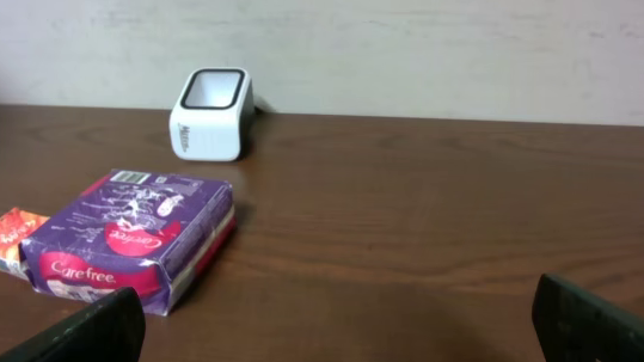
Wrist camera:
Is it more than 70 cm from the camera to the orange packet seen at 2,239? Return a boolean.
False
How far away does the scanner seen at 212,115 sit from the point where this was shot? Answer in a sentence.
The distance between the lens and the scanner seen at 212,115 is 46.3 cm.
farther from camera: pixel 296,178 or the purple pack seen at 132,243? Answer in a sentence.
Of the two, pixel 296,178 and the purple pack seen at 132,243, the farther is pixel 296,178.
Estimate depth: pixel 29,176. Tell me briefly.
The camera sees pixel 29,176 at a depth of 47.4 cm.
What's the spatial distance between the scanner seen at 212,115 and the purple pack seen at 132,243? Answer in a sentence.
The vector from the scanner seen at 212,115 to the purple pack seen at 132,243 has a length of 22.1 cm.
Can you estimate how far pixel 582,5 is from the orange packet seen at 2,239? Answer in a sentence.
The estimated distance from pixel 582,5 to the orange packet seen at 2,239 is 68.3 cm.
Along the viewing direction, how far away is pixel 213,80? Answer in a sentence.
Seen from the camera, pixel 213,80 lies at a depth of 51.4 cm.
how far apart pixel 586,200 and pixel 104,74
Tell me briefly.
The estimated distance from pixel 104,74 to pixel 586,200 is 69.6 cm.
